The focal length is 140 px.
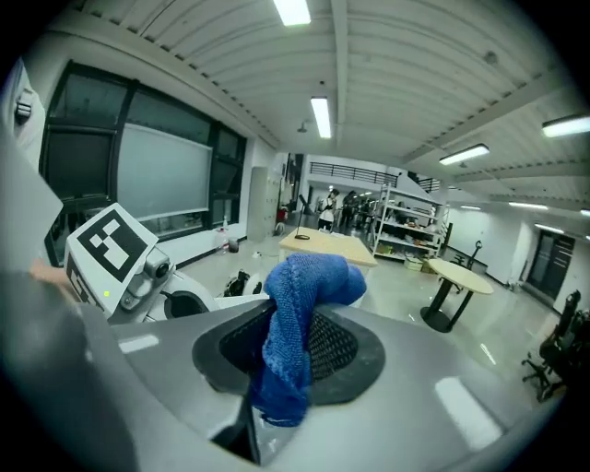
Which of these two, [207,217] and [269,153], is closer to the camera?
[207,217]

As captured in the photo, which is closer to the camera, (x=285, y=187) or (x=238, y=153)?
(x=238, y=153)

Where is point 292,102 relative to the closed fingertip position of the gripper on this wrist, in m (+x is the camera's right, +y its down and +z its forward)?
(-0.024, -2.124, 1.650)

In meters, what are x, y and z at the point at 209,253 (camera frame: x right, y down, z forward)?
(-1.579, 0.409, 2.323)

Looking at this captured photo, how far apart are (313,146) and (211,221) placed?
321.3cm

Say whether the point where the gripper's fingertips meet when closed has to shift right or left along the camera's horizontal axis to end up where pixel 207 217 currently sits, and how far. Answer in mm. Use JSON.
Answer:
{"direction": "left", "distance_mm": 1647}

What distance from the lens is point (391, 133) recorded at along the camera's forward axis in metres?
1.985

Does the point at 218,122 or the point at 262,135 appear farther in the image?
the point at 262,135

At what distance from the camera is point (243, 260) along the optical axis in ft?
7.661

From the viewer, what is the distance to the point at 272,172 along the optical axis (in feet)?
9.820

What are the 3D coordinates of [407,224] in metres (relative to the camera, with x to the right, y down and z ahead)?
(2.812, -0.165, 2.906)

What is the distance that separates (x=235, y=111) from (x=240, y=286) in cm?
277.8

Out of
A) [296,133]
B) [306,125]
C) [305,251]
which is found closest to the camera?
[305,251]

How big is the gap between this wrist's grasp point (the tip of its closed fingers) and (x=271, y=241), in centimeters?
333.9

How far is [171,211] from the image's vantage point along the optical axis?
1691mm

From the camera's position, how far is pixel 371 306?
1608 millimetres

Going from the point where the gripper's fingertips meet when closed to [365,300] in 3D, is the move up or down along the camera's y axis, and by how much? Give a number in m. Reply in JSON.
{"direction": "down", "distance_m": 0.937}

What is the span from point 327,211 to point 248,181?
6.356 ft

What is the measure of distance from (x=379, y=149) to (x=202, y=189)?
4.040 metres

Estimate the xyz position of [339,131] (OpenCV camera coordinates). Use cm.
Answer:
(86.9, -192.6, 226.3)

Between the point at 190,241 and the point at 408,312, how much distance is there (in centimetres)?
349.4

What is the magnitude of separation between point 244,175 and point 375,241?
3.536 metres

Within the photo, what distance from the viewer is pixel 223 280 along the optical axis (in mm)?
1732

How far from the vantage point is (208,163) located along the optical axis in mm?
2120

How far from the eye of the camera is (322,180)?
5.332 meters

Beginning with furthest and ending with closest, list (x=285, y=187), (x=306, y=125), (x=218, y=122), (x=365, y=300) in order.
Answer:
(x=285, y=187)
(x=306, y=125)
(x=218, y=122)
(x=365, y=300)

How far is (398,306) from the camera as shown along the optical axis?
1589 mm
